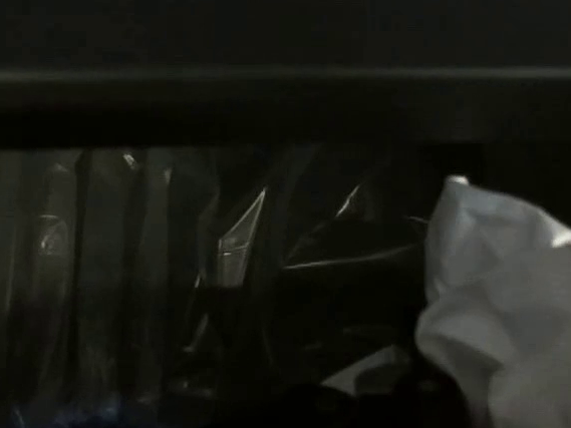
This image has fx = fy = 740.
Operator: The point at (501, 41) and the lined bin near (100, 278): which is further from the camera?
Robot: lined bin near (100, 278)
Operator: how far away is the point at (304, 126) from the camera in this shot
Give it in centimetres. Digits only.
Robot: 11.4
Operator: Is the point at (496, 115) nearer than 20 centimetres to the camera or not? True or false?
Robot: True.
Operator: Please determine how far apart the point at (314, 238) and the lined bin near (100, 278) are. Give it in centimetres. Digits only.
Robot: 14.2
